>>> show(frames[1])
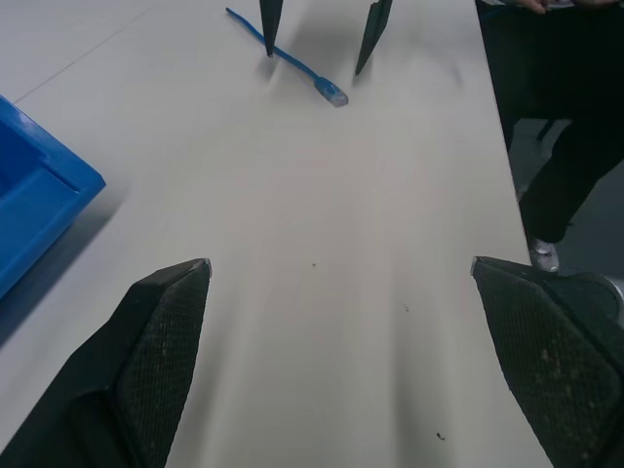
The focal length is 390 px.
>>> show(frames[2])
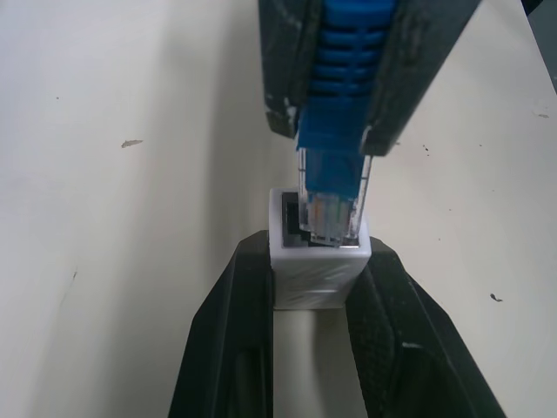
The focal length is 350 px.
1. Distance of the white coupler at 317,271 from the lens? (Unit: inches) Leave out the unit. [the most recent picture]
2.9
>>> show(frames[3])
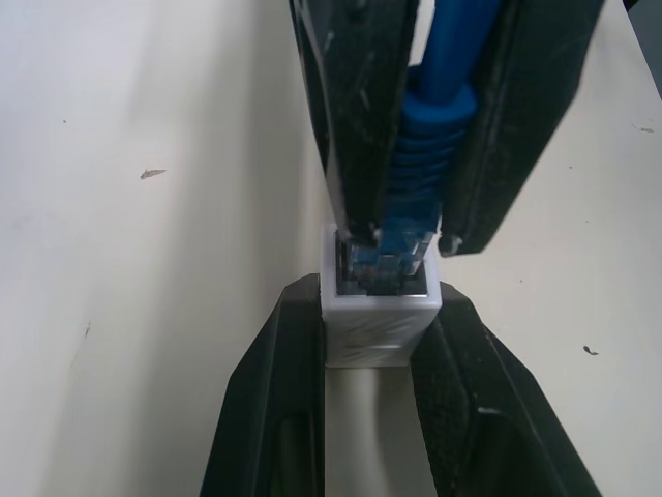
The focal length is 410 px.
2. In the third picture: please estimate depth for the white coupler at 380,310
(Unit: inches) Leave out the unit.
2.8
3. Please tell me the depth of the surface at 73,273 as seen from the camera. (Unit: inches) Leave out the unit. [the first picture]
7.6
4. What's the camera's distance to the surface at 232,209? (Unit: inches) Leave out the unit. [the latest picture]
4.6
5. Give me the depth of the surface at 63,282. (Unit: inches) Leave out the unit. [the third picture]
4.2
